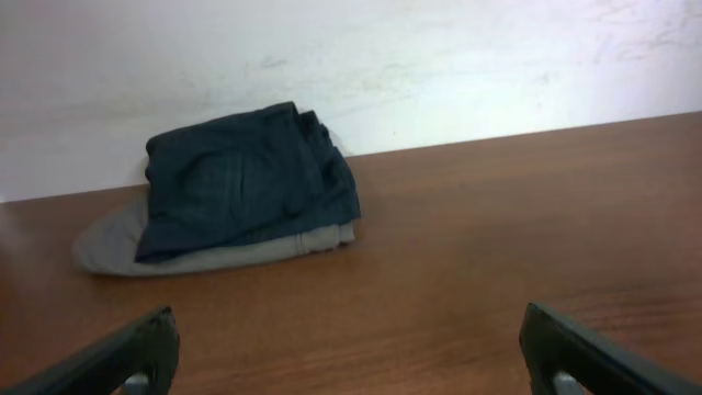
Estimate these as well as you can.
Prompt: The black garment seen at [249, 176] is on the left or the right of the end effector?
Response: left

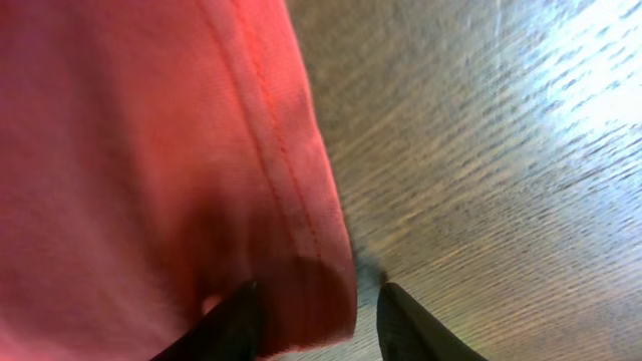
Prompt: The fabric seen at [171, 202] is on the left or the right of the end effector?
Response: left

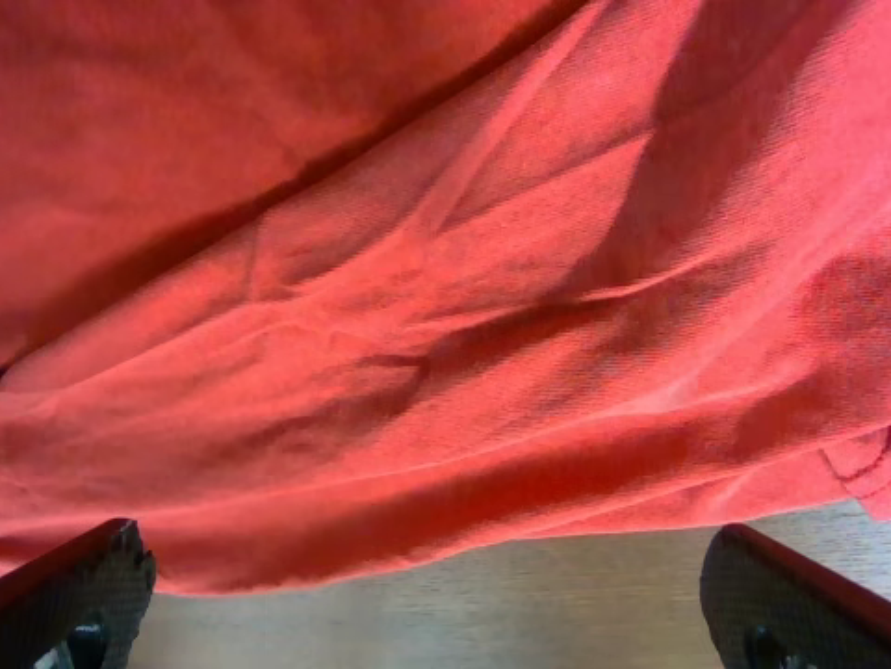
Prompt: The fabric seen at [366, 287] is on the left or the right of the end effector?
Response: left

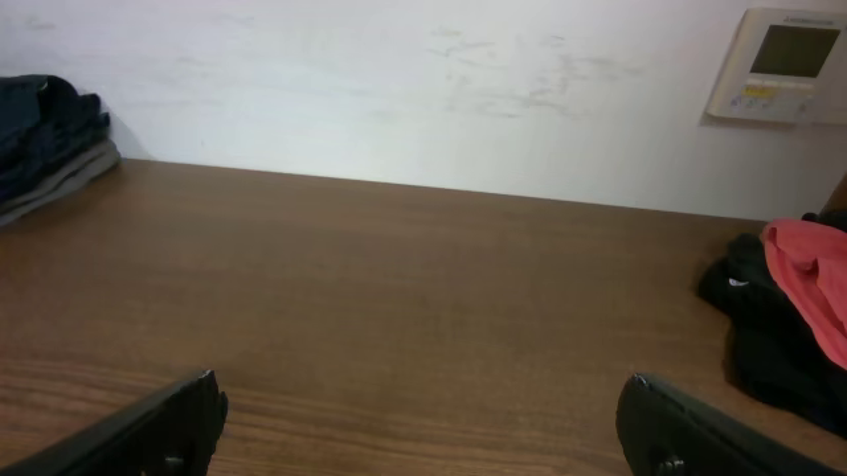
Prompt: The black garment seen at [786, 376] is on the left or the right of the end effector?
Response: right

